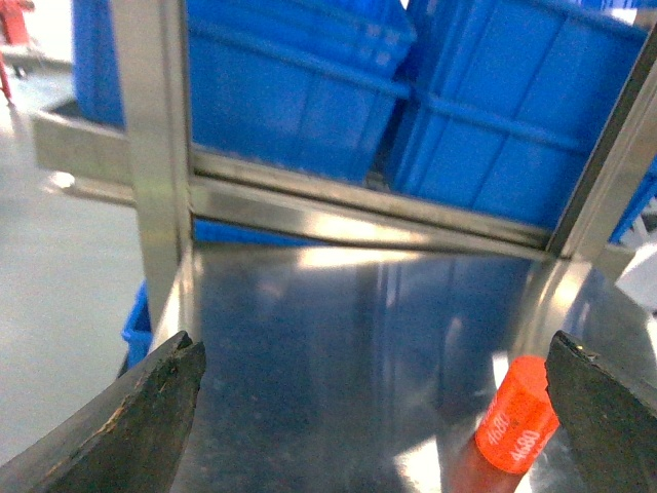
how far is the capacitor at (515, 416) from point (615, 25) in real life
Roughly 54.6 centimeters
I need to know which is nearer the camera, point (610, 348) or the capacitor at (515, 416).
The capacitor at (515, 416)
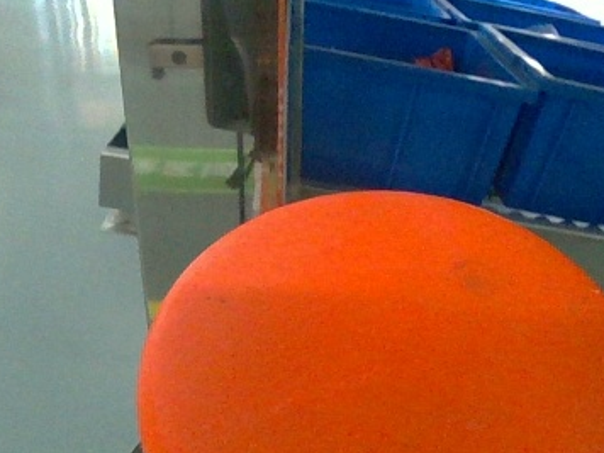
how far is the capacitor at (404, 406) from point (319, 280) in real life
Roughly 1.4 centimeters
